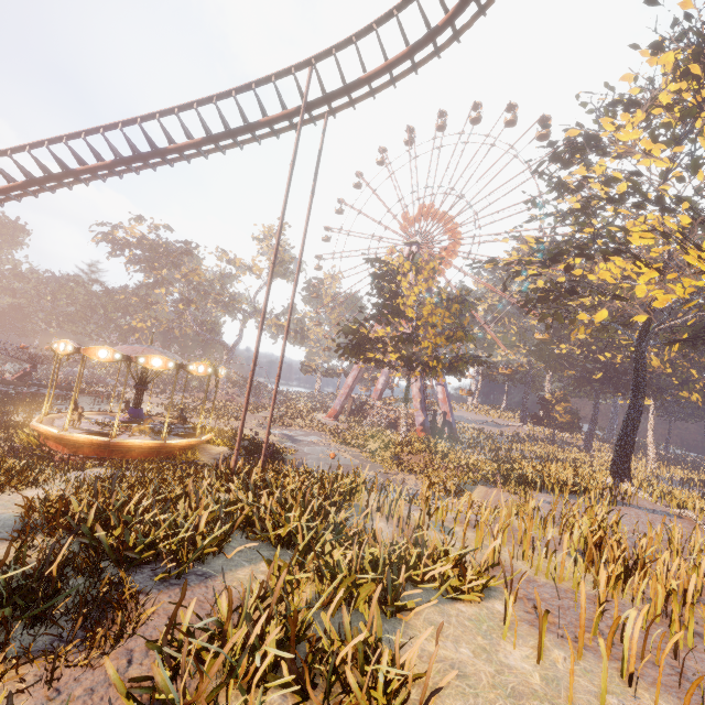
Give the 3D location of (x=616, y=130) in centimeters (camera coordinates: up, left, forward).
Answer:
(1568, -1864, 2491)

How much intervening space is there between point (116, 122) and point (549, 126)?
2855cm

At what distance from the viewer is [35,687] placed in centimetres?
398

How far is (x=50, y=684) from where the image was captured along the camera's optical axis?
13.0ft

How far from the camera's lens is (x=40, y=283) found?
7638 cm

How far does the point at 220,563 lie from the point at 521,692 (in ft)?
18.1

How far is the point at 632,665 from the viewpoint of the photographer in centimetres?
560

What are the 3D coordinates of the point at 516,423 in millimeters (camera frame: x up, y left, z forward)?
(-15533, -35762, 77062)

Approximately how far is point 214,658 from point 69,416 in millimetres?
14767

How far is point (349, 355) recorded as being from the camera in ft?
109

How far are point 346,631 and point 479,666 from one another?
2.35 meters

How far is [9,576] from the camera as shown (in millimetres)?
5148

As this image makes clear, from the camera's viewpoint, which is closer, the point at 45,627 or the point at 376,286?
the point at 45,627

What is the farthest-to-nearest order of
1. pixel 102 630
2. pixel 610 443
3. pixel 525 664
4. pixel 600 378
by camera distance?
pixel 610 443
pixel 600 378
pixel 525 664
pixel 102 630

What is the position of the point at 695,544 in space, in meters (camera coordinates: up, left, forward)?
(-7.53, -13.44, 13.80)

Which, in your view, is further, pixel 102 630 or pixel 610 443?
pixel 610 443

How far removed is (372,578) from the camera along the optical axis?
7.02m

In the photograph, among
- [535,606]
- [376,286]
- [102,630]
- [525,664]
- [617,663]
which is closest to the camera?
[102,630]

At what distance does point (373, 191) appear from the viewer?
61.8 metres

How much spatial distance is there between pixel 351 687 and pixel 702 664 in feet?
23.8

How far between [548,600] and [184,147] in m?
20.3

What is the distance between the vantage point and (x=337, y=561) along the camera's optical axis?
21.5 ft

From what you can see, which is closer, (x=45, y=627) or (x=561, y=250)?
(x=45, y=627)
